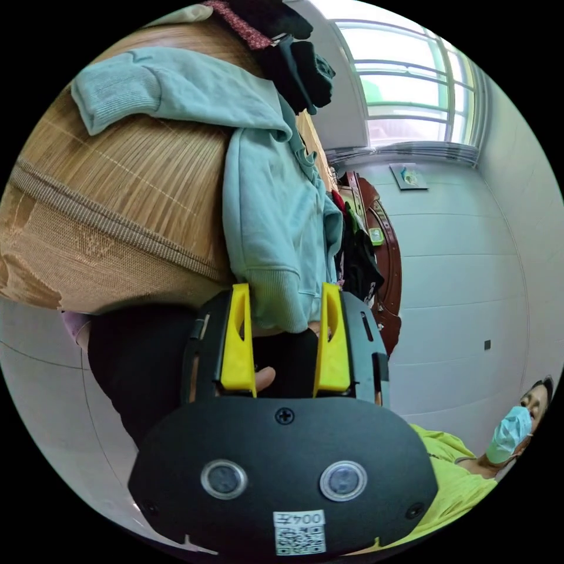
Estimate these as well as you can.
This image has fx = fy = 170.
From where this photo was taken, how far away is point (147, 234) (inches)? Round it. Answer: 4 in
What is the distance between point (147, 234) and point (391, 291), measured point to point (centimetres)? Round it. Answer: 225 cm
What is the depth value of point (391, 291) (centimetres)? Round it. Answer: 181 cm
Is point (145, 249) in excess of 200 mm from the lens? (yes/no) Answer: no
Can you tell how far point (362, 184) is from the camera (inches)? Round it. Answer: 92 in
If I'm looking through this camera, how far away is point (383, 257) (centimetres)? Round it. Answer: 196 cm
